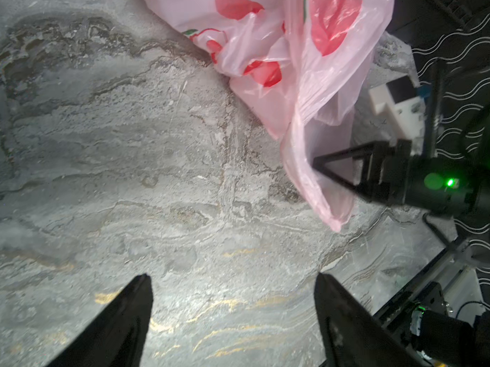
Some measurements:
jaw alignment to the plastic bag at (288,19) = 4.5 cm right, 9.4 cm up
tool tip to the plastic bag along axis = 16.5 cm
